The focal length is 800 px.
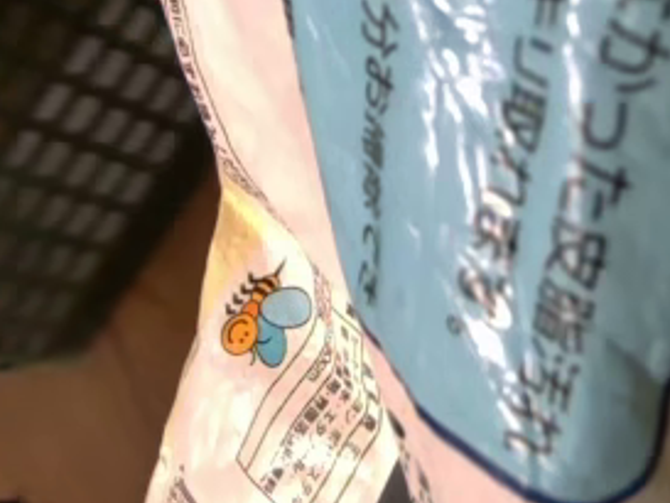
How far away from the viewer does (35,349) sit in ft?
2.145

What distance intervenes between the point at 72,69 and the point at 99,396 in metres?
0.258

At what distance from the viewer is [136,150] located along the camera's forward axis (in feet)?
1.957

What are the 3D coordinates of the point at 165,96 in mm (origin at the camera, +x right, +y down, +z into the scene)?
(-116, -110, 584)

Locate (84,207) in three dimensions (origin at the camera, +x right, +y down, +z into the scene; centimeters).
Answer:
(-17.2, -3.3, 60.1)

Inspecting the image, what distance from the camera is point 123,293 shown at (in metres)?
0.672

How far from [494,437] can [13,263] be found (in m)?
0.574

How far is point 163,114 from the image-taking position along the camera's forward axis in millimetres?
592

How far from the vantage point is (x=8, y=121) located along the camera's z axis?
0.536 m

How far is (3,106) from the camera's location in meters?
0.529

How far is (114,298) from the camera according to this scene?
2.182 ft

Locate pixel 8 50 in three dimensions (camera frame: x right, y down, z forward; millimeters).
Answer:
(-191, -122, 509)

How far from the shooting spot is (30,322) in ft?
2.075

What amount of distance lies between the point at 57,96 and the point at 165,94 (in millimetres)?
72

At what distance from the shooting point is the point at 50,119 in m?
0.548
